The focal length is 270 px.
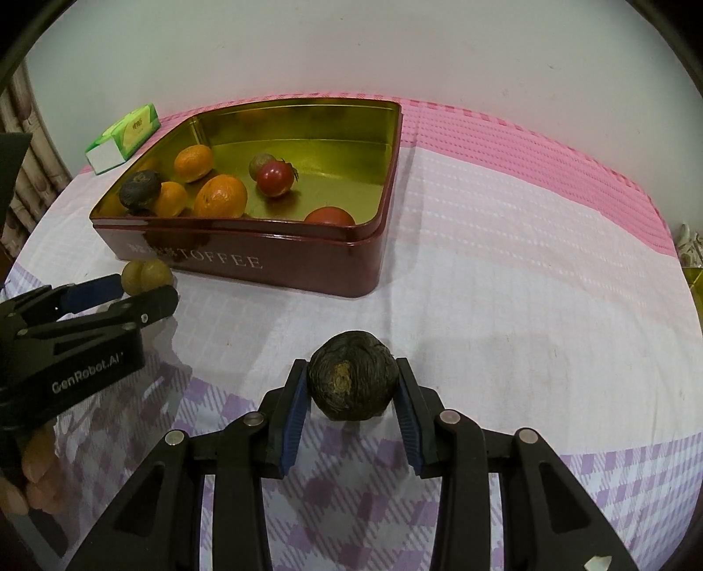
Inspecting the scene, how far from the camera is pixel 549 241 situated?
172mm

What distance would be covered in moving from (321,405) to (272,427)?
1.26 inches

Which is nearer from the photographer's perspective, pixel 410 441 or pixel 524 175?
pixel 410 441

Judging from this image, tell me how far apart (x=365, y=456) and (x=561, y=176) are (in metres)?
0.346

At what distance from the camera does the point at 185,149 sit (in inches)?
7.86

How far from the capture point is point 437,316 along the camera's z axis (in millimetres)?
142

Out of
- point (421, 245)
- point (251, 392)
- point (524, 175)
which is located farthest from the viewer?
point (524, 175)

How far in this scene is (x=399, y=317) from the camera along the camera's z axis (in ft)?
0.469

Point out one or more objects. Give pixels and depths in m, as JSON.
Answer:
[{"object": "tin", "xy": [246, 229], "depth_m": 0.117}]

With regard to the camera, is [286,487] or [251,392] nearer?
[286,487]

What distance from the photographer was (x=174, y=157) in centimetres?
22.0

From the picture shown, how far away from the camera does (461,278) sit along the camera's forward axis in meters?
0.155

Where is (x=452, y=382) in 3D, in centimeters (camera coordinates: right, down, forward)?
(5.0, 4.2, 12.4)

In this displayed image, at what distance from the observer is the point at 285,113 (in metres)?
0.219

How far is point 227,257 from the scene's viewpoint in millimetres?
138

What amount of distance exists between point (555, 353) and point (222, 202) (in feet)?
0.750

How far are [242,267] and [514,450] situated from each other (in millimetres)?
152

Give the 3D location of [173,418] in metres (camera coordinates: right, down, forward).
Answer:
(-0.097, 0.065, 0.114)
